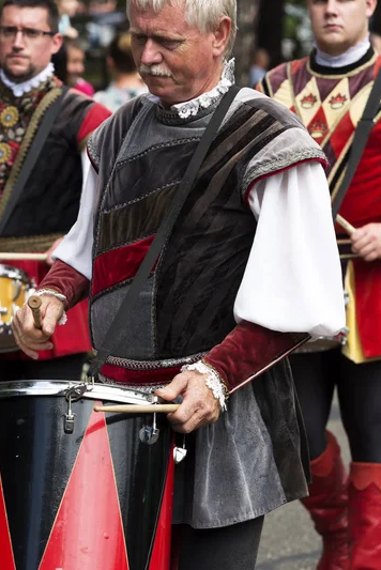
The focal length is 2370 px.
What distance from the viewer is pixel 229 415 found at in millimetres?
5370

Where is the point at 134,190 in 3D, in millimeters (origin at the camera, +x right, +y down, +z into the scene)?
(-129, -216, 5434)

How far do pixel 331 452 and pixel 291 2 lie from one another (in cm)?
3005

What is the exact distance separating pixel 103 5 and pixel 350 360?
27460mm

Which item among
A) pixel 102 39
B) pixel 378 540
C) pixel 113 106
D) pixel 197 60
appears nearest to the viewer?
pixel 197 60

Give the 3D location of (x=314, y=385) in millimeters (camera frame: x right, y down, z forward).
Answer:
(425, 346, 8141)

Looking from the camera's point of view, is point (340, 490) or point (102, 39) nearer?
point (340, 490)

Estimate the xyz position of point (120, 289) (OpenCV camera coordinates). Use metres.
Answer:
(-0.16, 0.01, 5.43)

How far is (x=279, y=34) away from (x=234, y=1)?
23383 mm

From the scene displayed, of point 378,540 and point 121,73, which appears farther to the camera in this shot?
point 121,73

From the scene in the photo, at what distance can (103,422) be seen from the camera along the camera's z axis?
486 centimetres

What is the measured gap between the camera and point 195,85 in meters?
5.29

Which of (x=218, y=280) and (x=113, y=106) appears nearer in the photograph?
(x=218, y=280)

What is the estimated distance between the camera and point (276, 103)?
543cm

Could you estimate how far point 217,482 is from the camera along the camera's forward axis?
209 inches

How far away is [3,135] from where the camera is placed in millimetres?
9012

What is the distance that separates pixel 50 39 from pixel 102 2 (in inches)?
924

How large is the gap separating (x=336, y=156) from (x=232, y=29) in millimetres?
2727

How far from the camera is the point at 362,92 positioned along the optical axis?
8.13 meters

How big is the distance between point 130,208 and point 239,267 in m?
0.31

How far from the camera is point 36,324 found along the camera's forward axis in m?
5.34

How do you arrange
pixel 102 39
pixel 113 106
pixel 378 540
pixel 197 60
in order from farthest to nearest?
pixel 102 39
pixel 113 106
pixel 378 540
pixel 197 60

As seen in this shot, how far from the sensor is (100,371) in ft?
18.4
